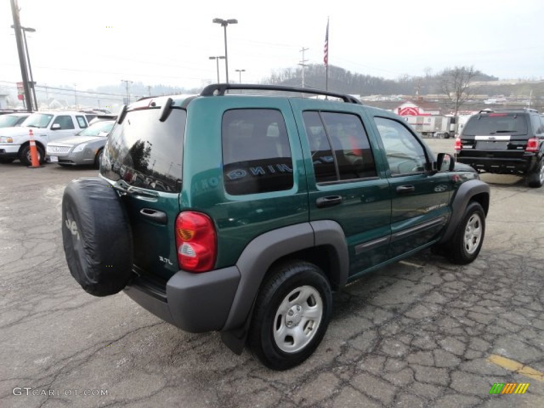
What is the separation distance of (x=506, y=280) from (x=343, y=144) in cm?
247

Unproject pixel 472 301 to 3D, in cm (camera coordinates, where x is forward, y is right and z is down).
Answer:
(349, 184, 89)

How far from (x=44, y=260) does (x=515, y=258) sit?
561cm

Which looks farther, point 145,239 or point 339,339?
point 339,339

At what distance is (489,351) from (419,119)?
1437 inches

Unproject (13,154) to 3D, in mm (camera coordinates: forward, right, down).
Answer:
(12242, -8339, -1582)

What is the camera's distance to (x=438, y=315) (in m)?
3.25

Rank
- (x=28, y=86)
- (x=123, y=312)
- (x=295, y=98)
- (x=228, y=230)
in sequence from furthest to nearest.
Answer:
1. (x=28, y=86)
2. (x=123, y=312)
3. (x=295, y=98)
4. (x=228, y=230)

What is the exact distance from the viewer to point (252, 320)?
2.35 m

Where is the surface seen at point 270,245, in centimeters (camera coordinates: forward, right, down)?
(226, -1, 25)

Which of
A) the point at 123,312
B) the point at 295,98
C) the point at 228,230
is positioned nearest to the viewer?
the point at 228,230

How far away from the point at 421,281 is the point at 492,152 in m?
6.41

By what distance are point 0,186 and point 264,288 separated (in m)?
9.44

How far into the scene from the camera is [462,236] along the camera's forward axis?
4160mm

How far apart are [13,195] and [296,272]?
26.3 feet

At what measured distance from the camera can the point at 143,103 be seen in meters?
2.75

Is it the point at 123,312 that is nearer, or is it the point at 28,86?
the point at 123,312

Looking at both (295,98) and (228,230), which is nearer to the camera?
(228,230)

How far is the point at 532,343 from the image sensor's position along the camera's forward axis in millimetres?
2828

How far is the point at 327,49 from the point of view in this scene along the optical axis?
2978 centimetres

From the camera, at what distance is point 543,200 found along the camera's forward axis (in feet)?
25.6

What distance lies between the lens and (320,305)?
2701mm

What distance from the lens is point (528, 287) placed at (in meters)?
3.77
